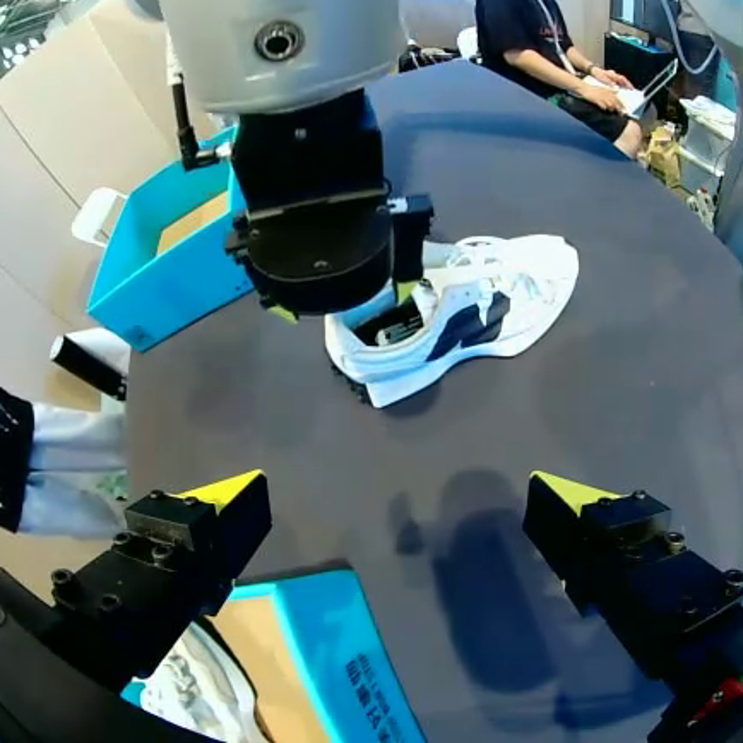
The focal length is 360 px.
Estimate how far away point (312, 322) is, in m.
0.461
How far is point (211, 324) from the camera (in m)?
0.508
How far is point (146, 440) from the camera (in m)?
0.431
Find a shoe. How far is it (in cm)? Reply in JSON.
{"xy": [490, 297], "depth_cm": 32.7}
